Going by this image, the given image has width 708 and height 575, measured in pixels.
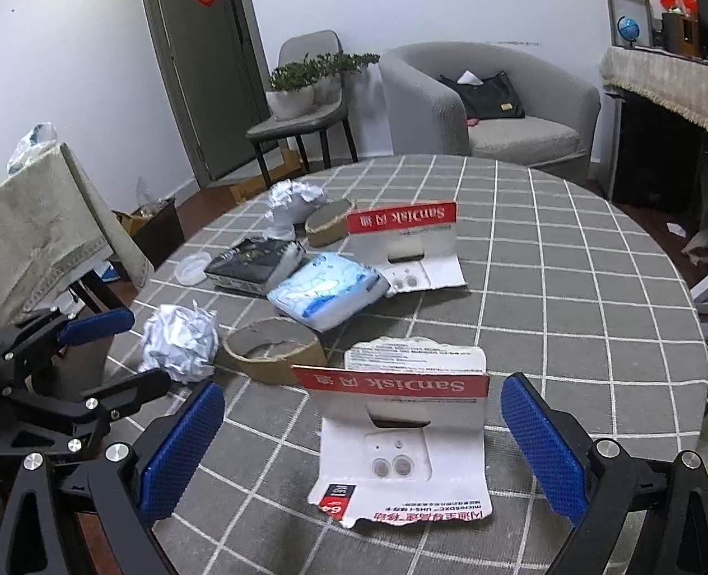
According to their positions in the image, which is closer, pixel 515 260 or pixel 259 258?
pixel 515 260

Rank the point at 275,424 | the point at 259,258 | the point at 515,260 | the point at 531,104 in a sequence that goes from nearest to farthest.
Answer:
the point at 275,424, the point at 515,260, the point at 259,258, the point at 531,104

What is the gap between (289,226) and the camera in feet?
1.057

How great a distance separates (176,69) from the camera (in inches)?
72.62

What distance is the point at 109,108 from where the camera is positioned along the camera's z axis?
4.904ft

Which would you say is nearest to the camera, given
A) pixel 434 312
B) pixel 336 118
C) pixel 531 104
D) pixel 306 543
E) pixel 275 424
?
pixel 306 543

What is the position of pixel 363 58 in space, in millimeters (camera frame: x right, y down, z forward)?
(36, -1009, 1274)

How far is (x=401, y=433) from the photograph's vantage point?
5.74 inches

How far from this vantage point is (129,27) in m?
1.392

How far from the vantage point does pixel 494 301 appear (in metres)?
0.208

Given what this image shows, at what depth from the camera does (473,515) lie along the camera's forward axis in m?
0.104

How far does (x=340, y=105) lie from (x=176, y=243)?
1072 millimetres

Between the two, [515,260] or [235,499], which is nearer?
[235,499]

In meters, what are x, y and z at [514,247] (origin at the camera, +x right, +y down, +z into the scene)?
(0.126, -0.031, 0.248)

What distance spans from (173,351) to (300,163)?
1832 mm

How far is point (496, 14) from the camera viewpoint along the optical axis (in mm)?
1065

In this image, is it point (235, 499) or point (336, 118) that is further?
point (336, 118)

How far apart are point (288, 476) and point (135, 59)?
8.363 ft

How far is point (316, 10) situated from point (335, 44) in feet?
0.810

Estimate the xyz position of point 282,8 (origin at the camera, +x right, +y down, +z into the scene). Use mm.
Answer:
(-389, -1461, 1333)

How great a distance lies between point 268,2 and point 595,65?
167.9 cm

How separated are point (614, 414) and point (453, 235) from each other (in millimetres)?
161

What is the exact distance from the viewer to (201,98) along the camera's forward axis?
210.1 cm
